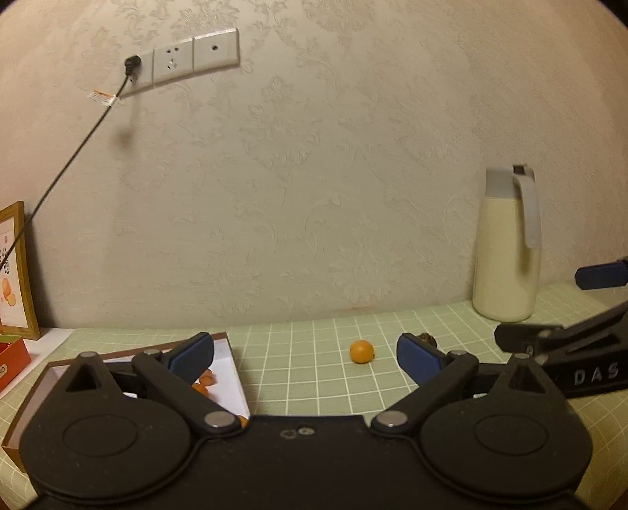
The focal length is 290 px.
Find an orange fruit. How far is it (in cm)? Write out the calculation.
Pixel: (360, 351)
Opposite edges: (349, 351), (374, 351)
Span in pixels = 374 - 349 = 25 px
Actual span ~ 3.5 cm
Depth = focal length * actual span / span in pixels = 290 * 3.5 / 25 = 40.6 cm
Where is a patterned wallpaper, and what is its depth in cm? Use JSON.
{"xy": [313, 179], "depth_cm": 49.4}
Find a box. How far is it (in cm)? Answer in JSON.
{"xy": [227, 392], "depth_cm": 34.9}
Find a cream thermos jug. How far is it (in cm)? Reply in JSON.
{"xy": [509, 224], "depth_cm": 38.8}
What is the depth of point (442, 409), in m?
0.060
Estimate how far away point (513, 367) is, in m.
0.076
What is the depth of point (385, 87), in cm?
44.9
